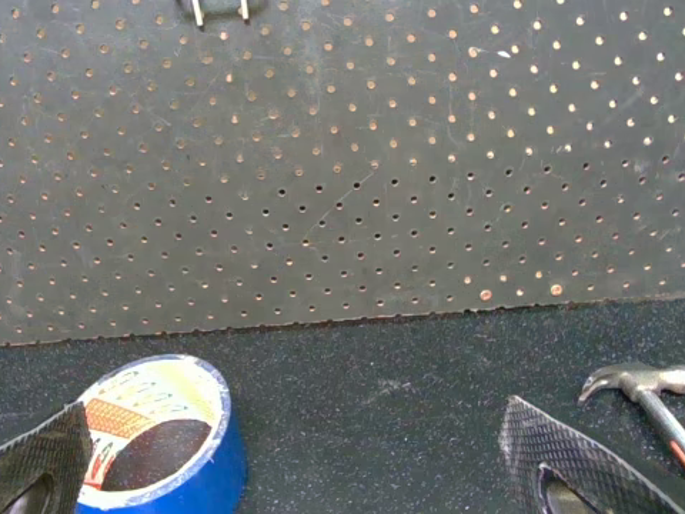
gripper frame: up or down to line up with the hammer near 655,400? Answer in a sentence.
For pointing at the hammer near 655,400, the required vertical shift in the tool frame is down.

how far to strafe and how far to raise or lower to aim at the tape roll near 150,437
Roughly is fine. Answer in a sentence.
The sideways and vertical offset from the gripper's axis to the tape roll near 150,437 is 9 cm left and 15 cm down.

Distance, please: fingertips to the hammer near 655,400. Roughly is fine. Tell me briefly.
Distance from the fingertips to the hammer near 655,400: 25 cm.

